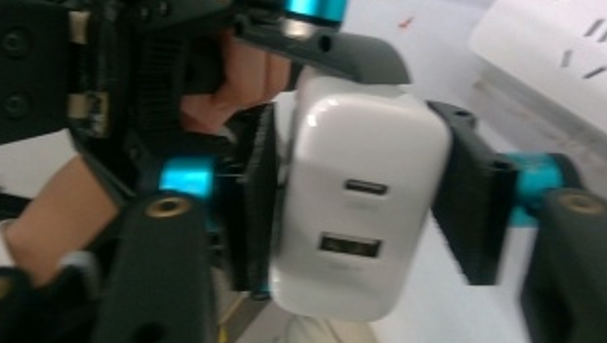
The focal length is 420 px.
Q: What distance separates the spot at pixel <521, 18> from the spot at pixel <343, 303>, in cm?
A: About 16 cm apart.
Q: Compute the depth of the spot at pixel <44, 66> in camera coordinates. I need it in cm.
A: Around 14 cm.
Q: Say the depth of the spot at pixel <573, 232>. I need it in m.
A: The camera is 0.07 m from the spot at pixel <573, 232>.
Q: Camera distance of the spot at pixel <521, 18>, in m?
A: Looks like 0.18 m.
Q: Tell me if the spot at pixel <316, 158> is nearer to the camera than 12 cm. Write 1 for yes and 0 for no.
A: 1
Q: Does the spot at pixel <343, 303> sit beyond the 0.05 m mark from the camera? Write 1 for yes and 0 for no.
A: 1
